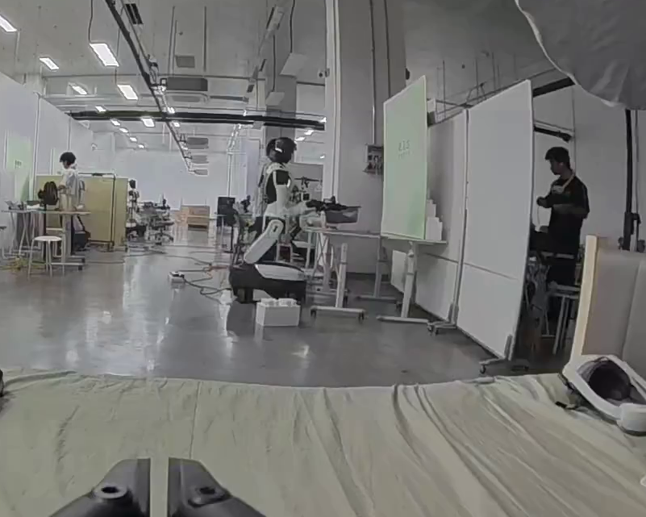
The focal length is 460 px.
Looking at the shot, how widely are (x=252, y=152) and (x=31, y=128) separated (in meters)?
3.73

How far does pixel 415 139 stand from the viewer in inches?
165.25

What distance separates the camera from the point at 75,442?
23.38 inches

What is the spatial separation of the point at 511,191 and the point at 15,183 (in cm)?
682.1

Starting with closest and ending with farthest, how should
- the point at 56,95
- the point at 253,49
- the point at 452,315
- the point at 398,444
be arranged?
the point at 398,444 < the point at 452,315 < the point at 56,95 < the point at 253,49

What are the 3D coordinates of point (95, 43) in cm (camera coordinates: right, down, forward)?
(-341.2, -356.6, 620.6)

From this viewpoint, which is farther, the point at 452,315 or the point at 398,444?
the point at 452,315

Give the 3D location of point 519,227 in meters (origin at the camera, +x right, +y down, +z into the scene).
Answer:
(1.286, -0.197, 2.868)

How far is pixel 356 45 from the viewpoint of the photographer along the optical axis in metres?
6.05

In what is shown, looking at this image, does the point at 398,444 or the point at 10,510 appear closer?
the point at 10,510

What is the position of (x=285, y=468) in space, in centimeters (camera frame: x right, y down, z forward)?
(-4.0, 31.2, 64.6)

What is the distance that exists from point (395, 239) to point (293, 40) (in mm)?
4430

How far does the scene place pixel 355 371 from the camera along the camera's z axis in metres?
2.68

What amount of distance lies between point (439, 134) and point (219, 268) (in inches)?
123.86

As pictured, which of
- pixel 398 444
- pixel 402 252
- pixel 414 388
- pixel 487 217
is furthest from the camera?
pixel 402 252

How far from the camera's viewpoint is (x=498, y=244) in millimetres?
3162

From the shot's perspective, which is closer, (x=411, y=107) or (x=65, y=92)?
(x=411, y=107)

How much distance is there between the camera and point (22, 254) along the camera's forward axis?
5.10m

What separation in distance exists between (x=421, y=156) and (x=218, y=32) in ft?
15.92

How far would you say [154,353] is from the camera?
8.579ft

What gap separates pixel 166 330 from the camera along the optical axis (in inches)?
123.55

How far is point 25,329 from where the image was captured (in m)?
2.66

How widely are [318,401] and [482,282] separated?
106.86 inches
